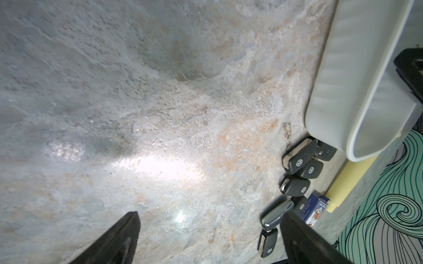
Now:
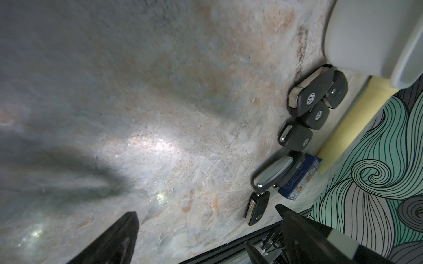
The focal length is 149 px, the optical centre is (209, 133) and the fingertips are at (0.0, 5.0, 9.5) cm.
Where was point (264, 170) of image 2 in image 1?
[270, 211]
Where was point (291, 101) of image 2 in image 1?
[284, 164]
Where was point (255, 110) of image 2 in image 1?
[258, 173]
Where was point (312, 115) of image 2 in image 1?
[305, 170]
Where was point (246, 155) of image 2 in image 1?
[253, 202]
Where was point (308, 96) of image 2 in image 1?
[297, 161]
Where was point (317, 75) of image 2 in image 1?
[304, 145]
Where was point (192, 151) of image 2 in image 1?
[216, 203]
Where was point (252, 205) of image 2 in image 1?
[263, 240]
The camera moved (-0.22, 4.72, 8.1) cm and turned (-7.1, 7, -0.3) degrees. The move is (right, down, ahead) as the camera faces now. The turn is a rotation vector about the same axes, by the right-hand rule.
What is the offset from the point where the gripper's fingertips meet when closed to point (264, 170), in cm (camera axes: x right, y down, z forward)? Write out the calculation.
In image 1: (270, 211)
Lens distortion: small
Without the rotation = (270, 211) rotated by (7.1, -7, 0.3) degrees = (247, 187)
Parallax in x = 247 - 264 = -17 px
Pixels from centre = 247 - 209 = 38 px
Depth = (focal length × move right - pixels from centre × move ahead) / parallax = (149 × (-0.22) - 38 × 8.1) / (-17) = (-32.78 - 307.8) / (-17) = -340.58 / (-17) = 20.0 cm
Right of the camera ≈ 7.5 cm
Down from the camera ≈ 4.6 cm
Offset = (right, down, depth) - fingertips = (7.5, 4.6, 20.0) - (0.0, 5.0, 9.5) = (7.5, -0.4, 10.5) cm
Between the fingers? no
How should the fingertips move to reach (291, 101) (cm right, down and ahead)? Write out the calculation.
In image 1: (284, 164)
Lens distortion: small, but non-square pixels can throw off triangulation
Depth ≈ 15.8 cm
Right of the camera = (x - centre x) × depth / focal length = (291 - 209) × 15.8 / 149 = 8.7 cm
Down from the camera = (y - centre y) × depth / focal length = (101 - 133) × 15.8 / 149 = -3.4 cm
Offset = (right, down, depth) - fingertips = (8.7, -3.4, 15.8) - (0.0, 5.0, 9.5) = (8.7, -8.4, 6.3) cm
Between the fingers? no
